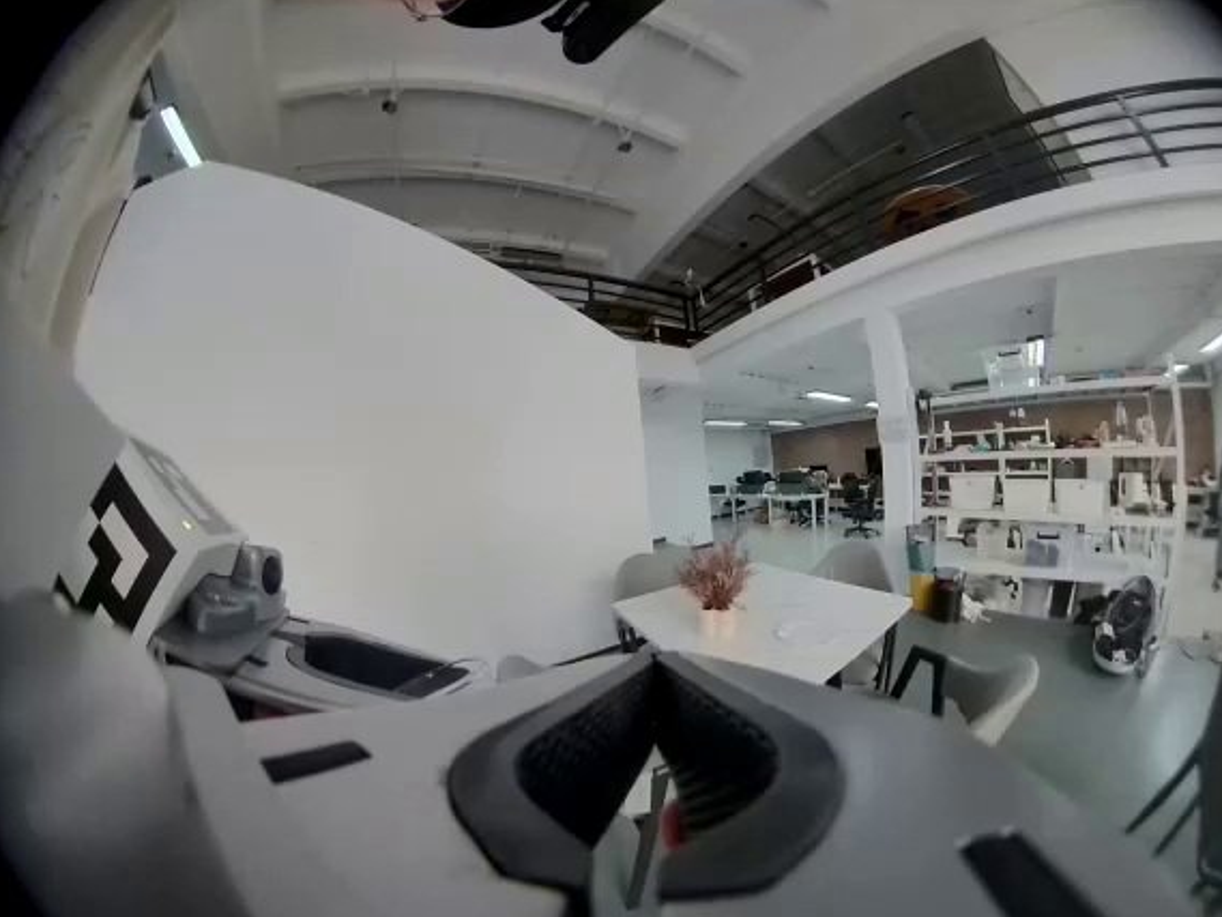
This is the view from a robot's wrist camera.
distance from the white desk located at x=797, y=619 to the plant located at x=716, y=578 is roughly 0.29 m
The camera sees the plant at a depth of 0.76 m.
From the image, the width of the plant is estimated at 0.16 m.
